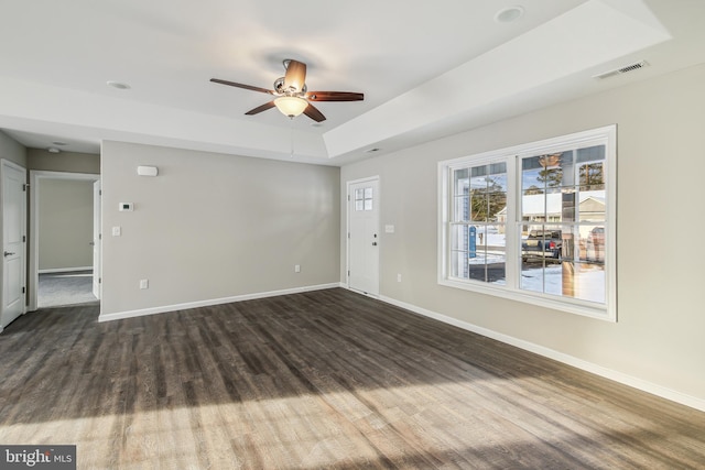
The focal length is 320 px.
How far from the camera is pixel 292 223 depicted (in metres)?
6.07

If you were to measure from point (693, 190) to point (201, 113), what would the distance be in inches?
207

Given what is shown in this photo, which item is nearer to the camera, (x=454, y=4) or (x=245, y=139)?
(x=454, y=4)

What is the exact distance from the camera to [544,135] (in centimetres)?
328

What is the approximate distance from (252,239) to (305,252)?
106 cm

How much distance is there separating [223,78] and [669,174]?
409cm

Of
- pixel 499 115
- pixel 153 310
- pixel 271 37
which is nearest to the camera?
pixel 271 37

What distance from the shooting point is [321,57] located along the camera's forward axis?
2947mm

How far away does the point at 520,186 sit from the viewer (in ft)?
11.8

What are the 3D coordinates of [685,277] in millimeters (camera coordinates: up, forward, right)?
(-330, 2463, 2559)

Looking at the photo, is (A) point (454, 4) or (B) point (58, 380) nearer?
(A) point (454, 4)

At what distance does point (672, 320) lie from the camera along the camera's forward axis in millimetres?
2529

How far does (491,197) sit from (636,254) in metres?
1.57

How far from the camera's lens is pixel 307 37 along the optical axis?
104 inches

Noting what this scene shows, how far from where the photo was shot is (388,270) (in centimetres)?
543

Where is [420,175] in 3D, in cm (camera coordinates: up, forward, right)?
(88, 475, 100)

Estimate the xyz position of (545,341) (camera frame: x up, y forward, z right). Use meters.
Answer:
(-1.10, 3.30, 1.99)

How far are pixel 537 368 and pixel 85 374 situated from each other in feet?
13.7

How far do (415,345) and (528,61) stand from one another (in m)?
2.96

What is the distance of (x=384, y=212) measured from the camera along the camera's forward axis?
545 centimetres

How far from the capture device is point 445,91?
339 centimetres

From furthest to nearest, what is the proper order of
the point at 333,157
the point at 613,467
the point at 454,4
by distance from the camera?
the point at 333,157 → the point at 454,4 → the point at 613,467

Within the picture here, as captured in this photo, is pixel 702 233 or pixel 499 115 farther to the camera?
pixel 499 115
